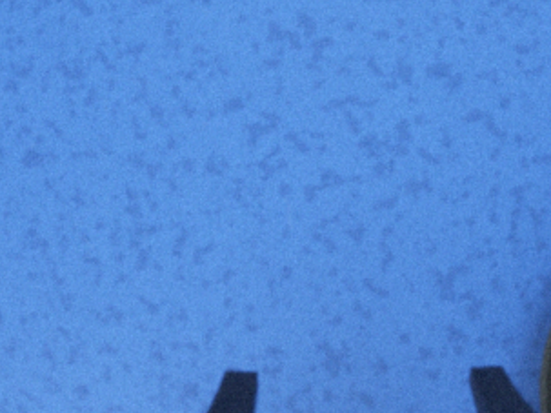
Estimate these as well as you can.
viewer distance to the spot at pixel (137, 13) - 270 millimeters
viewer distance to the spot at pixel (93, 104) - 279 millimeters
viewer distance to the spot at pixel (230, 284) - 282 millimeters
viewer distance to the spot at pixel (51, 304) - 298 millimeters
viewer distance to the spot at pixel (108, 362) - 298 millimeters
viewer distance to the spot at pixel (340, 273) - 274 millimeters
